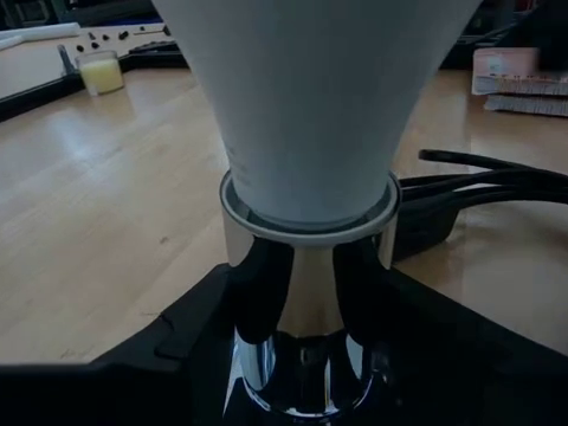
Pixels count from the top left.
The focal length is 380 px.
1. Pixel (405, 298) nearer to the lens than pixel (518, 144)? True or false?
True.
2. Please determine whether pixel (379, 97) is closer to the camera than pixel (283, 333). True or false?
True.
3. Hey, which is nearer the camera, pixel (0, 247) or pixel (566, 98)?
Pixel (0, 247).
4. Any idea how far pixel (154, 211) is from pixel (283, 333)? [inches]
Around 6.4 inches.
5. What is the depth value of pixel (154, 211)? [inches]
Around 9.0 inches.
